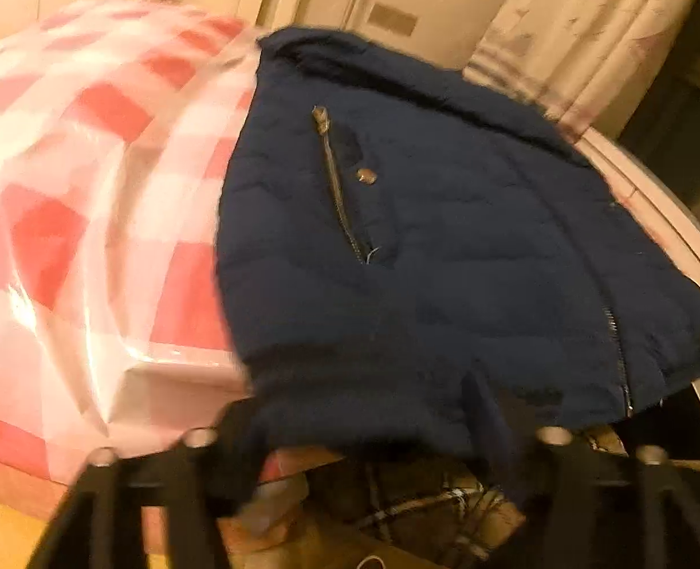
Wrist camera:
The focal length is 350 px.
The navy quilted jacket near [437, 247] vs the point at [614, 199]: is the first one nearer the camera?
Yes
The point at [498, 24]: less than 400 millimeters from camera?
No
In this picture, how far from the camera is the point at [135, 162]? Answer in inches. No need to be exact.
7 inches
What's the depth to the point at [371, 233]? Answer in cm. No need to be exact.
18 centimeters
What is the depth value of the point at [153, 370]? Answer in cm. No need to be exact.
11 centimeters
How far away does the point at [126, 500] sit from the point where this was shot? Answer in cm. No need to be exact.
6 centimeters
